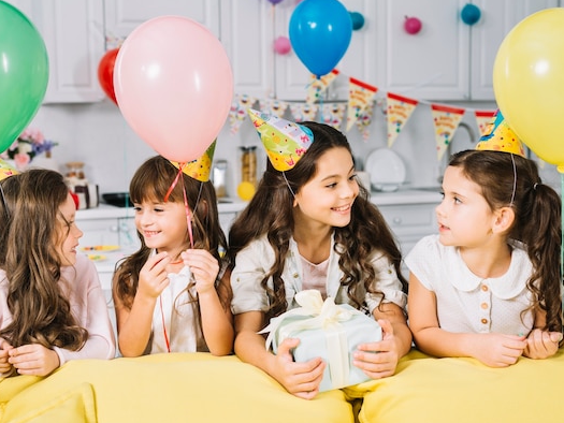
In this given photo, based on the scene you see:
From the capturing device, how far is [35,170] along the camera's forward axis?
1.73m

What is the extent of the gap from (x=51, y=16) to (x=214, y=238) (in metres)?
2.18

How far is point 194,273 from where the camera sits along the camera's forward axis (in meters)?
1.64

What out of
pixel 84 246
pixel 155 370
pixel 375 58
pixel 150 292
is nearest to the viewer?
pixel 155 370

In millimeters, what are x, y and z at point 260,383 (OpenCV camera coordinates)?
(-40, 324, 1405)

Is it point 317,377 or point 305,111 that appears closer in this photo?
point 317,377

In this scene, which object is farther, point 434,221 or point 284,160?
point 434,221

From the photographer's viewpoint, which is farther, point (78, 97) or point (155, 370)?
point (78, 97)

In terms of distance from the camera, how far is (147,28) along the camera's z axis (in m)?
1.53

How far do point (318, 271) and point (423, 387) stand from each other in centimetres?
61

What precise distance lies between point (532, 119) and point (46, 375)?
109 cm

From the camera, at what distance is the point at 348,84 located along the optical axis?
13.6 feet

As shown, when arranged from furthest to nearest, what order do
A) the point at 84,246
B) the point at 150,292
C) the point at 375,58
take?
the point at 375,58 > the point at 84,246 > the point at 150,292

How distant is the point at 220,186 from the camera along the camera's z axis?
412cm

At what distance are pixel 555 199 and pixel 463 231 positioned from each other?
214mm

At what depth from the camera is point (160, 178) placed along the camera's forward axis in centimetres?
185

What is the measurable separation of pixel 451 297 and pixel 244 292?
487 millimetres

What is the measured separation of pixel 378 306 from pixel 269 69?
2.41m

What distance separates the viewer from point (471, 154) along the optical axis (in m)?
1.75

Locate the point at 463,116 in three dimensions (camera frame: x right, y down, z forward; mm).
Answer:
(1120, -587, 4643)

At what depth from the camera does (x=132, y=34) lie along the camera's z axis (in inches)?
61.0

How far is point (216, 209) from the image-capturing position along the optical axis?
196cm

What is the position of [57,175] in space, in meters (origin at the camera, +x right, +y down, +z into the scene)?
(-0.52, -0.08, 1.74)
